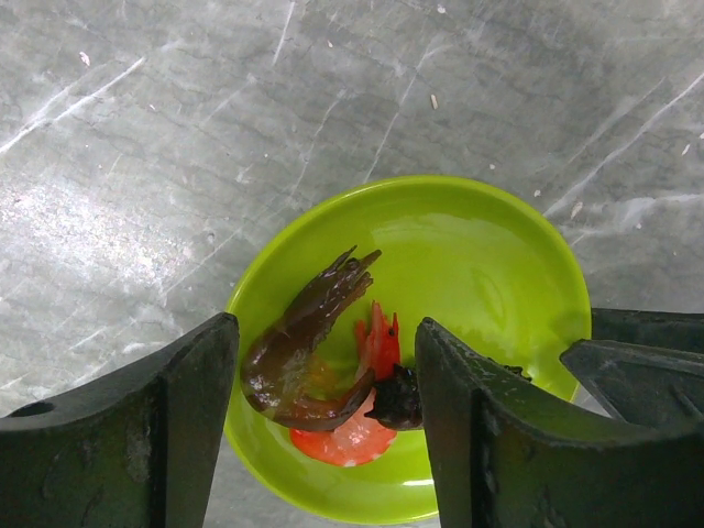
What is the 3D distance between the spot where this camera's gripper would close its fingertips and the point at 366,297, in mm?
39

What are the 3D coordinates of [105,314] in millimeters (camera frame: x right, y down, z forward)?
(-93, 19, 176)

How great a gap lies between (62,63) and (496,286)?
175mm

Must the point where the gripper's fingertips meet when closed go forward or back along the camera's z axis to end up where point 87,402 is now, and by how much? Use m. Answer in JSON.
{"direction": "back", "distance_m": 0.071}

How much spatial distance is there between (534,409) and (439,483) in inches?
1.79

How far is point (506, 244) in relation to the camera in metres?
0.185

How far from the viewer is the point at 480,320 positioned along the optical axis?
0.657 ft

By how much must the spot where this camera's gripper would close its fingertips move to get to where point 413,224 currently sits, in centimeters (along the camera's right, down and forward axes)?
(3.1, -3.3, 3.0)

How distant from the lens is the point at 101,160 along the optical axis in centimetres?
16.0

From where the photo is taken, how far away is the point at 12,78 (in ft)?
0.486

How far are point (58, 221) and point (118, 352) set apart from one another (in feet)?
0.176

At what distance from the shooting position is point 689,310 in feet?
0.737

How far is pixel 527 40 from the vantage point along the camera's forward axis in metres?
0.173

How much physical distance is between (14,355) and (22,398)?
1.9 cm

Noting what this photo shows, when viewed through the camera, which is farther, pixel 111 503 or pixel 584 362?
pixel 584 362

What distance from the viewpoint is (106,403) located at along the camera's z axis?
7.7 centimetres

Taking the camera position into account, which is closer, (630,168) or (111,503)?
(111,503)

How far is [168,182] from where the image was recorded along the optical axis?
0.166 m

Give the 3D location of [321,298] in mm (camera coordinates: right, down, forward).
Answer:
(-11, 13, 172)

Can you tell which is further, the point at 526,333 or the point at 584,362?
the point at 526,333

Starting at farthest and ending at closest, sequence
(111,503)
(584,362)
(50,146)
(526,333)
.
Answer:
(526,333), (584,362), (50,146), (111,503)

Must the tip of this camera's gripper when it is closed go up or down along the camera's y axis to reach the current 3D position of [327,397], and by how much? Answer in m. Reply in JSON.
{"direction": "down", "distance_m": 0.033}

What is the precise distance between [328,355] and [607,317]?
0.120 m

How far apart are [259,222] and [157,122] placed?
0.048 meters

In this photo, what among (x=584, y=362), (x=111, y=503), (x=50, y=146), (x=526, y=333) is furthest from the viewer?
(x=526, y=333)

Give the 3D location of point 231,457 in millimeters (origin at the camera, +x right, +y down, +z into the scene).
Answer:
(-52, 84, 204)

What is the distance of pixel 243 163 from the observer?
0.169 m
